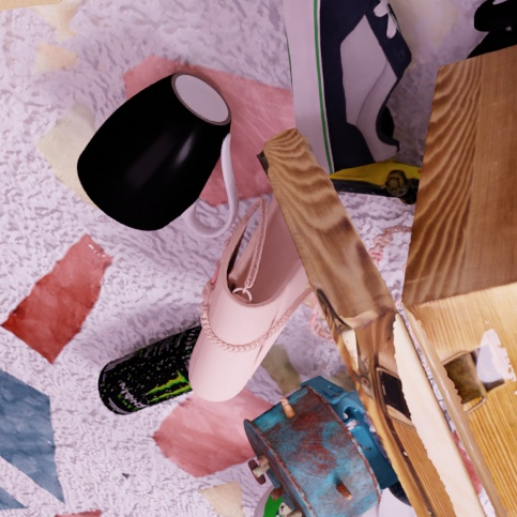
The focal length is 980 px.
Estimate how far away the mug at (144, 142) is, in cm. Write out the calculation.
Endpoints: (209, 83), (108, 216)
True size ≈ 12.1 cm
Size in pixels = √((209 − 108)² + (216 − 83)²) = 167 px
Depth = focal length × true size ÷ size in pixels = 980 × 12.1 ÷ 167 = 71.0 cm
